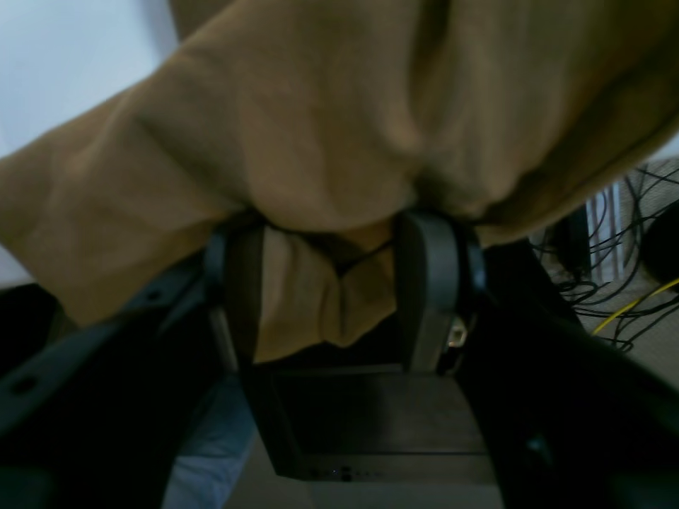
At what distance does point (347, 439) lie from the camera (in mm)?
583

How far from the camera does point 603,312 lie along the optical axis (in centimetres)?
84.3

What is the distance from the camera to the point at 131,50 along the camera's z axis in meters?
0.121

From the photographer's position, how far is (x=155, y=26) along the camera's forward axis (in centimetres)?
11.8

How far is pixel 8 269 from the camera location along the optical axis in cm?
17.0

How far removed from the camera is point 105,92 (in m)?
0.128

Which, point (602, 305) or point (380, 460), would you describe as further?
point (602, 305)

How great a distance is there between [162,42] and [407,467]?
2.027 feet

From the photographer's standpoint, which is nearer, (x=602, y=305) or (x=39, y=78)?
(x=39, y=78)

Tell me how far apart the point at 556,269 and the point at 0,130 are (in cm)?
91.5

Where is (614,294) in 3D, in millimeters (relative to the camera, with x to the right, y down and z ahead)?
(593, 87, 823)

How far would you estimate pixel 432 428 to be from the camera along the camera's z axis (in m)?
0.540

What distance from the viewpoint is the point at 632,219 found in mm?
758

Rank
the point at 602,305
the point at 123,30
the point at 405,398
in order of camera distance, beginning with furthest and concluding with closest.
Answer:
the point at 602,305 → the point at 405,398 → the point at 123,30

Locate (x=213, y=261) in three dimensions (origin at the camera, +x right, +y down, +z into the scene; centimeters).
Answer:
(-2.8, 0.2, 8.5)

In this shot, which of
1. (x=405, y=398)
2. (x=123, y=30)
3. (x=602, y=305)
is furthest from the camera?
(x=602, y=305)

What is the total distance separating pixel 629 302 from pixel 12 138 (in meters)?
1.020

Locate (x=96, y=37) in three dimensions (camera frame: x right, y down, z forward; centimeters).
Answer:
(-7.7, -6.9, 12.2)

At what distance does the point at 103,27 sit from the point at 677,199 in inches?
37.30

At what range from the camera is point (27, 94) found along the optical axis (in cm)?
13.5

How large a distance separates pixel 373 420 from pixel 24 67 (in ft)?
1.795
